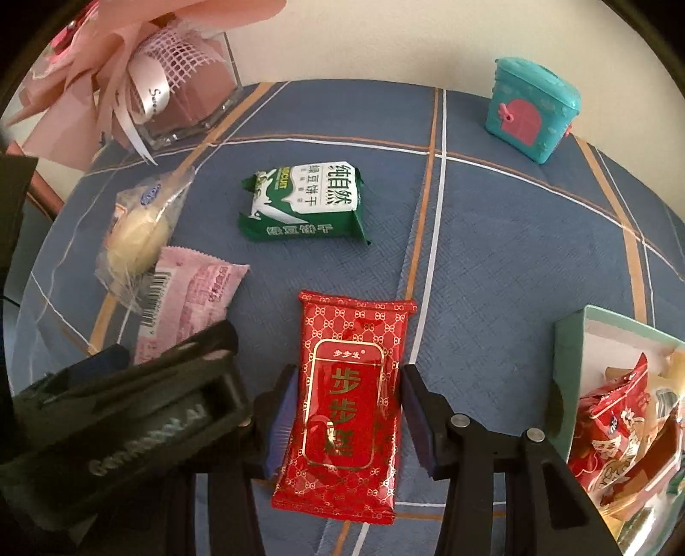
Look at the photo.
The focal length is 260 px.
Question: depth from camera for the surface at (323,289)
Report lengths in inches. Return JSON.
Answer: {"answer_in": 5.5}

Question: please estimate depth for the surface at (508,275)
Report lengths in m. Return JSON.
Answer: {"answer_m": 0.134}

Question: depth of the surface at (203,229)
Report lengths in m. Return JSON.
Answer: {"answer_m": 0.164}

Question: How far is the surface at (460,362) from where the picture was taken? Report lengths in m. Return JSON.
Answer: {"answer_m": 0.121}

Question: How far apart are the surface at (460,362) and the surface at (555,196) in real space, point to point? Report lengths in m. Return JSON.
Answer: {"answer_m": 0.168}

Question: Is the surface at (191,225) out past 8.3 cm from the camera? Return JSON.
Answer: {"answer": true}

